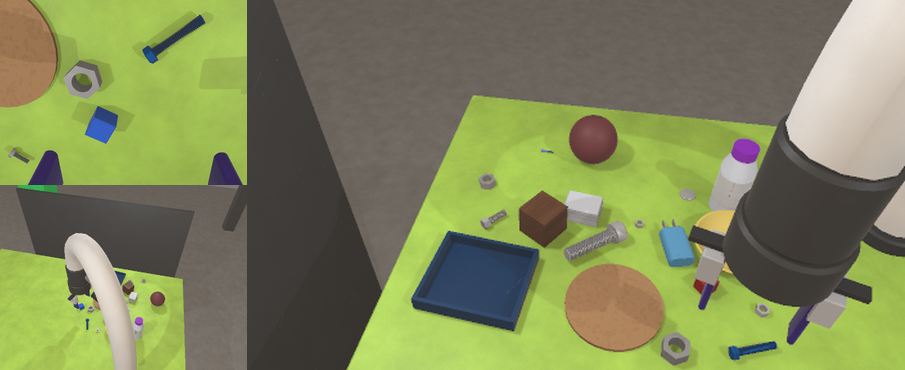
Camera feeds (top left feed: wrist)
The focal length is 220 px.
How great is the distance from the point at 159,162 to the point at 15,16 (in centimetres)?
18.3

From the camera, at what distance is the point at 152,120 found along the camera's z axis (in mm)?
205

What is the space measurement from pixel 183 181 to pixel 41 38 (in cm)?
19.7

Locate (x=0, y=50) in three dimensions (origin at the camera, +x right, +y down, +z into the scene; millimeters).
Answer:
(-98, -33, 180)

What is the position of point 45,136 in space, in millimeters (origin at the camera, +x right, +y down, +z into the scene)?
(-76, 43, 221)

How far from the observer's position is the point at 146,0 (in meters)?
0.161

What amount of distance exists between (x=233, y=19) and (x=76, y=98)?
142 mm

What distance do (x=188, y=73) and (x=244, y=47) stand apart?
0.150ft

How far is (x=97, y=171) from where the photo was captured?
0.238m

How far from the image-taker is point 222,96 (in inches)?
7.50

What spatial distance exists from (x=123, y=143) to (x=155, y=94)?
0.062 metres

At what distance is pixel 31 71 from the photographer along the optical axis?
186mm

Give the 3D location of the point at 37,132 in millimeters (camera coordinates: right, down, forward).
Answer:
(-84, 39, 219)

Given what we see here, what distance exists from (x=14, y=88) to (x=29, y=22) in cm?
6.0

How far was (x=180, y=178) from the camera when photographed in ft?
0.774

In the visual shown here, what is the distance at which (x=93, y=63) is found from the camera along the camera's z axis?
18.4 cm

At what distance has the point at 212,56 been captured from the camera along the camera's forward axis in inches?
6.92

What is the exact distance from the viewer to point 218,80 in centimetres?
18.5
